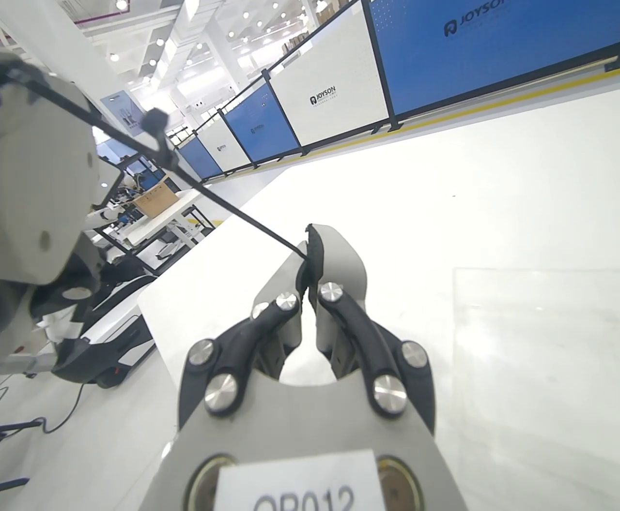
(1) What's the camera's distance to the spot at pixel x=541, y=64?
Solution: Approx. 1.43 m
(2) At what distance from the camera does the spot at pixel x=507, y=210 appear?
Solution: Approx. 0.23 m
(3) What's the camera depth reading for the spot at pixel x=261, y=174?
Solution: Approx. 2.80 m
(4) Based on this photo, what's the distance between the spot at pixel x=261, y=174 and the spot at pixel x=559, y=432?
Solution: Approx. 2.97 m
